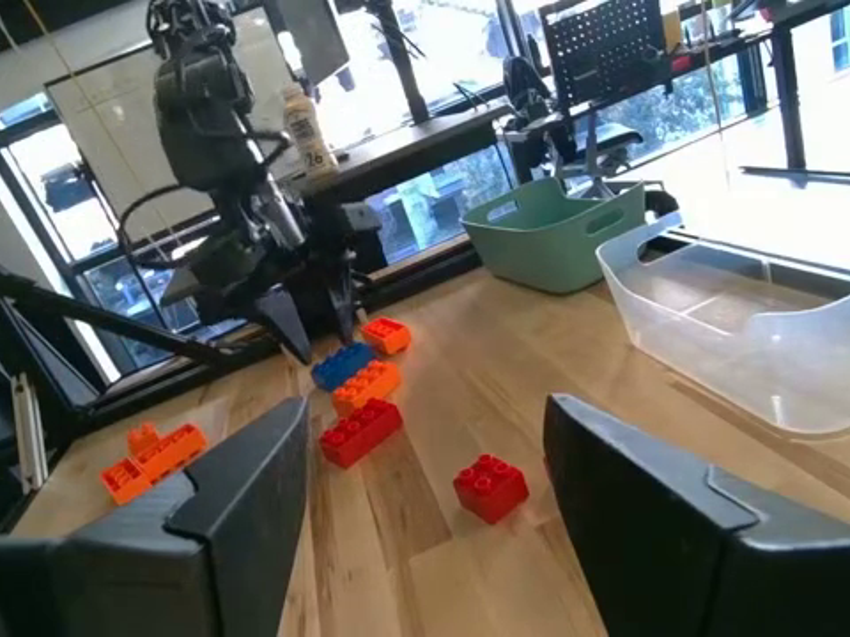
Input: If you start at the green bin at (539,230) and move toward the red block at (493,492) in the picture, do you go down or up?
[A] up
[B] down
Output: B
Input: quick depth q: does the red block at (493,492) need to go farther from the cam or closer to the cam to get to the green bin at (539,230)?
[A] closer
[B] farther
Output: B
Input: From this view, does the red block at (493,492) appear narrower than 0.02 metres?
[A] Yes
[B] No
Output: B
